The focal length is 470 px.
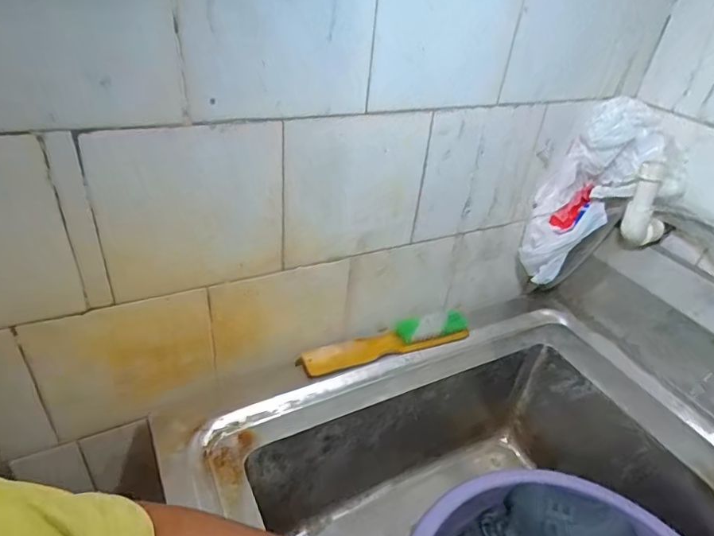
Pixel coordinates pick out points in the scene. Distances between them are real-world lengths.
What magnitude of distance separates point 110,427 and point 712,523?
1.999 feet

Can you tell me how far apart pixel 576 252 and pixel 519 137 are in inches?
7.55

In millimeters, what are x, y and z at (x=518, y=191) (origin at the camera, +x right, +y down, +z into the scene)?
(197, -93, 568)

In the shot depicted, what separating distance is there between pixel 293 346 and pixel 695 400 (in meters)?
0.458

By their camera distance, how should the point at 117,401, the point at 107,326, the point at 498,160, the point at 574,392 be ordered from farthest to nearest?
the point at 574,392, the point at 498,160, the point at 117,401, the point at 107,326

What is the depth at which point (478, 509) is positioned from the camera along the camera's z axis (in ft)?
1.668

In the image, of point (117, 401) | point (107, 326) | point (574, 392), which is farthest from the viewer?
point (574, 392)

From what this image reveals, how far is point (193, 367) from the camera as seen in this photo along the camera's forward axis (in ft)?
1.579

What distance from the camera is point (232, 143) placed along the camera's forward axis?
0.388 m

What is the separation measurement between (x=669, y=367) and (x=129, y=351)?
602 millimetres

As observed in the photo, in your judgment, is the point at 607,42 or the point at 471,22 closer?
the point at 471,22

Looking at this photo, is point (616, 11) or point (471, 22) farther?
point (616, 11)

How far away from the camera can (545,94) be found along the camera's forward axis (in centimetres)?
51.5

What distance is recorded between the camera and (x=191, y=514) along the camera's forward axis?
320 millimetres

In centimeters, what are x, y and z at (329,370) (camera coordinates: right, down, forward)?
(-3.0, 11.4, 52.0)

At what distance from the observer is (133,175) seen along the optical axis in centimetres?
37.1

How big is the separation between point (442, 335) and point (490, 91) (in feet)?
0.910

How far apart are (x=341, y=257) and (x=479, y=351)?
221 millimetres

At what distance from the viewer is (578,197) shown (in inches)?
23.01

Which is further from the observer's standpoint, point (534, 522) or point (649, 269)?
point (649, 269)

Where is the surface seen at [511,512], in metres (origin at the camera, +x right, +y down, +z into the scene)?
(0.165, 0.261, 0.499)

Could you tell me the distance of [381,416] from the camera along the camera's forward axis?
0.528 m

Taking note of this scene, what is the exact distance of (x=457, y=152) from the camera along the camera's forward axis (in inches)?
19.42
